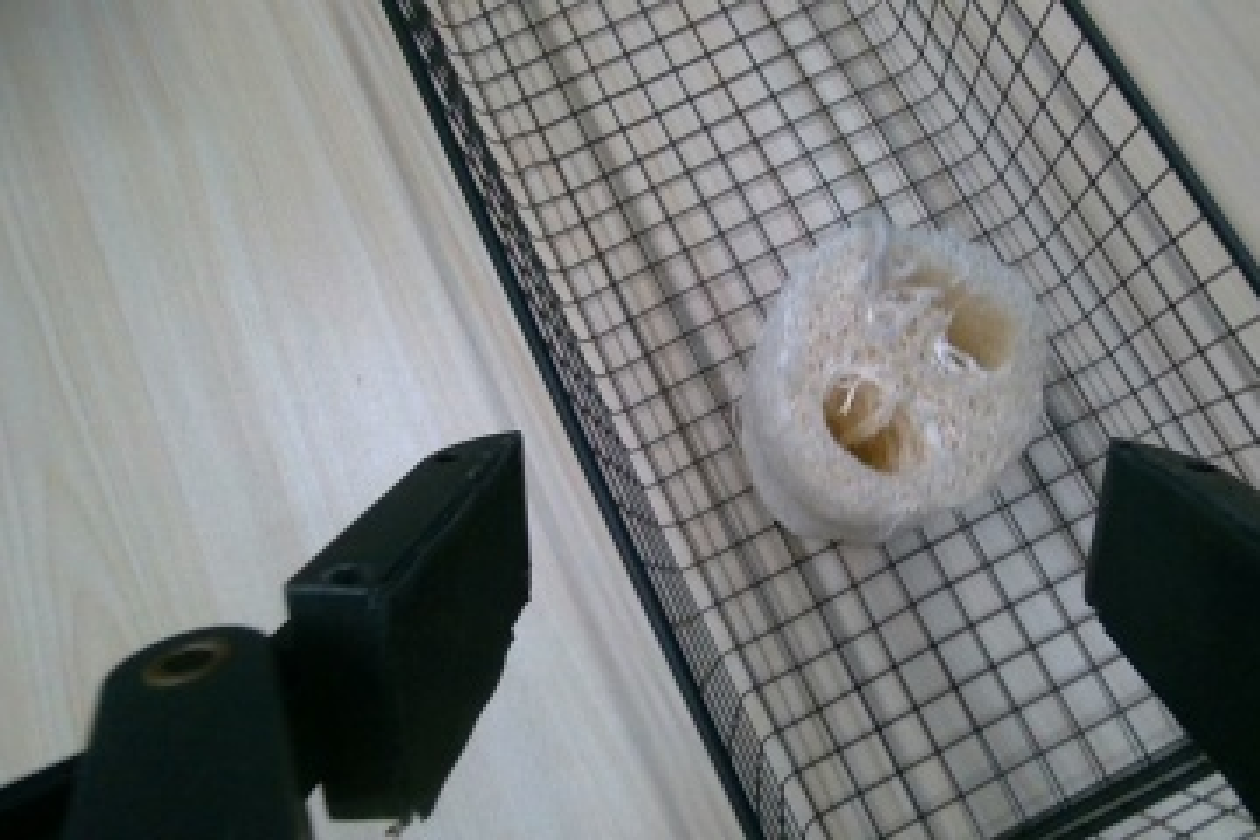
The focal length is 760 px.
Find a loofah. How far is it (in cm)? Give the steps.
Location: (890, 400)
Endpoints: (865, 540), (924, 234)
Span in pixels = √((924 - 865)² + (540 - 234)²) = 312 px
Actual span ≈ 6.4 cm
Depth = focal length × actual span / span in pixels = 760 × 6.4 / 312 = 15.6 cm
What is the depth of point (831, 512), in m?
0.160
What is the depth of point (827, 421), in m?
0.157
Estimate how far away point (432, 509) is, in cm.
7.6
